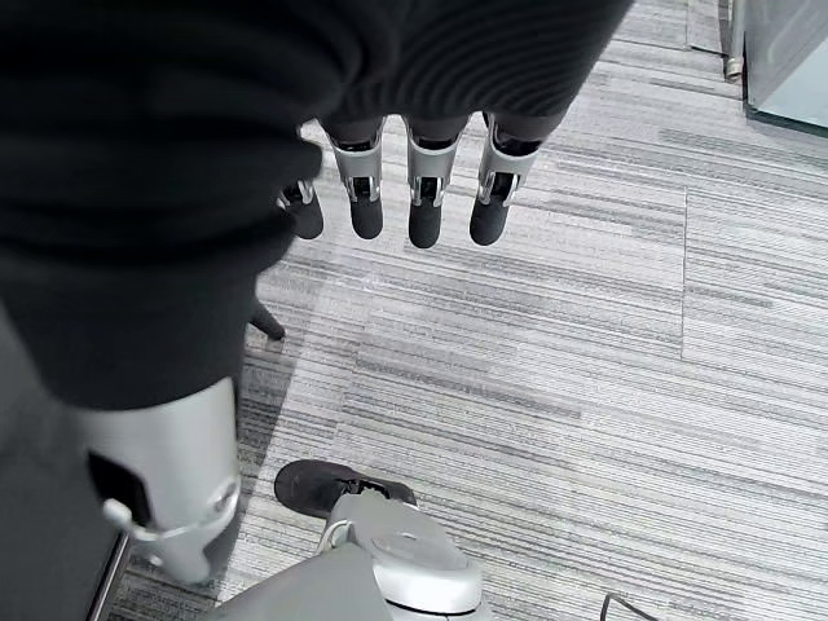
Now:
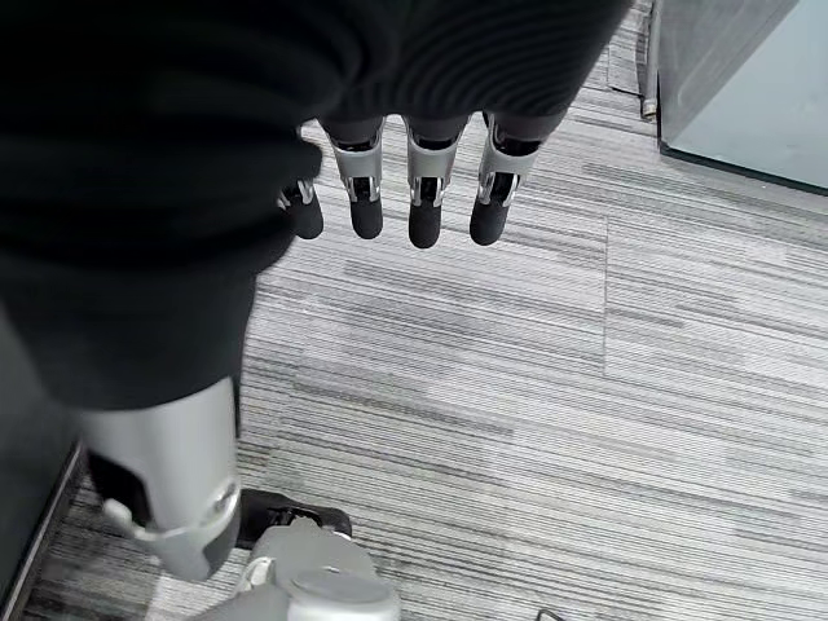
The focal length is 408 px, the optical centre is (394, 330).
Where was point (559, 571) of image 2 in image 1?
[631, 558]
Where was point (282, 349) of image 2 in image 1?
[345, 327]
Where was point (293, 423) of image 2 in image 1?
[356, 399]
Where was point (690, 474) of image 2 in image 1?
[775, 464]
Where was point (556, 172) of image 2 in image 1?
[630, 140]
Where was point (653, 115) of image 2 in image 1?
[739, 76]
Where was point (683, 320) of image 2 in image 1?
[772, 299]
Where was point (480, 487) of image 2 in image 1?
[546, 469]
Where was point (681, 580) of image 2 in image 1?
[763, 574]
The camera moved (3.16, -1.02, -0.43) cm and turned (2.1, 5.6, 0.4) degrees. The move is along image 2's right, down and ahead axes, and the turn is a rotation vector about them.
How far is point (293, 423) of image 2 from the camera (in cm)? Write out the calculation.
In image 1: (356, 399)
Lens distortion: small
Without the rotation = (356, 399) rotated by (-2.1, -5.6, -0.4) degrees = (315, 416)
Shift in x = 315 - 293 = 22 px
Pixels from centre = 315 - 394 = -79 px
Depth = (focal length × move right - pixels from centre × move ahead) / shift = (408 × 3.16 - (-79) × (-0.43)) / 22 = (1289.28 - 33.97) / 22 = 1255.31 / 22 = 57.1 cm
